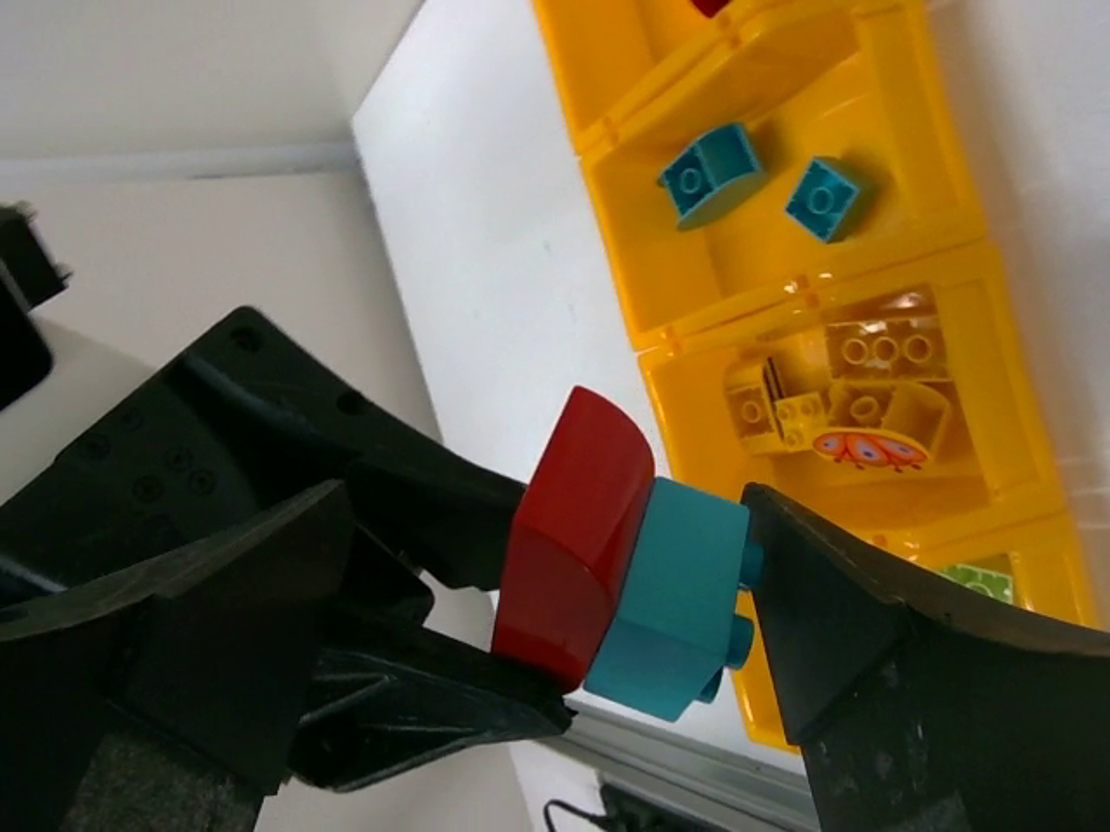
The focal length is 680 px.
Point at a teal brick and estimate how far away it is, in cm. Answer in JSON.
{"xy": [677, 581], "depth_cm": 11.3}
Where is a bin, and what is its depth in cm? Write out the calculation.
Location: (781, 295)
Opposite edges: (639, 363), (999, 260)
Size in pixels = sqrt((999 - 639)**2 + (363 - 260)**2) = 374 px
True size ~ 18.2 cm
Depth = focal length * true size / size in pixels = 680 * 18.2 / 374 = 33.1 cm
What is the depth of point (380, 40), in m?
0.670
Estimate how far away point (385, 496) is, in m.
0.175
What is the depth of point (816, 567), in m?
0.104
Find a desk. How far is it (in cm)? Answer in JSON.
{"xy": [469, 227], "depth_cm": 65.5}
